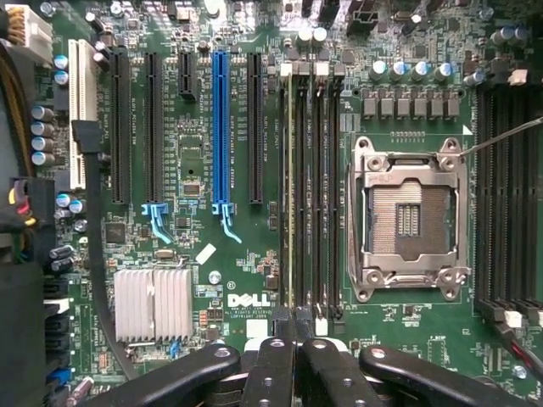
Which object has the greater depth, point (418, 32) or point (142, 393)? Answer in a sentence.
Point (418, 32) sits farther back.

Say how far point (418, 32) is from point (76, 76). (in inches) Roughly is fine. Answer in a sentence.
I'd say 8 inches.

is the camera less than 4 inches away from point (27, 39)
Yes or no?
No

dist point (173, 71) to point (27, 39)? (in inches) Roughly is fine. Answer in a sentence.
My estimate is 3 inches.

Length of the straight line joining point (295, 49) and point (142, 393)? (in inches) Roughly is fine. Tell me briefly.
Somewhere around 8 inches.

